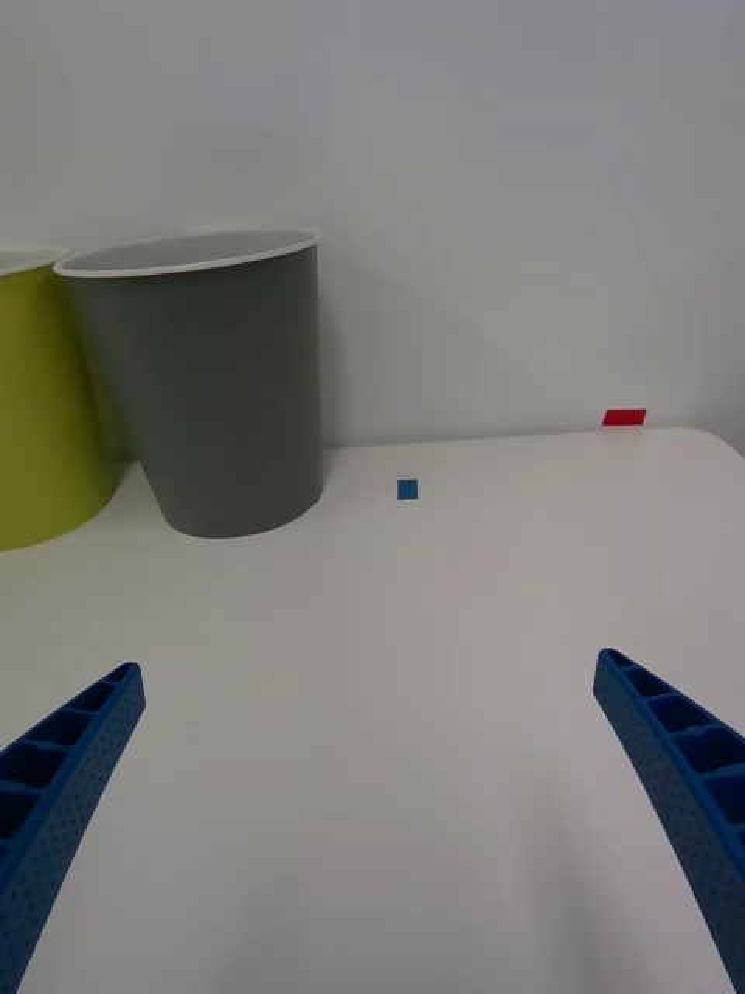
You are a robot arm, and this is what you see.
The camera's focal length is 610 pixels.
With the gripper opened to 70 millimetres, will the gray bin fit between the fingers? nope
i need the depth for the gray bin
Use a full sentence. The image puts the gray bin at a depth of 441 millimetres.
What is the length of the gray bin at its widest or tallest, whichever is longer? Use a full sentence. In the real world, the longest dimension of the gray bin is about 274 millimetres.
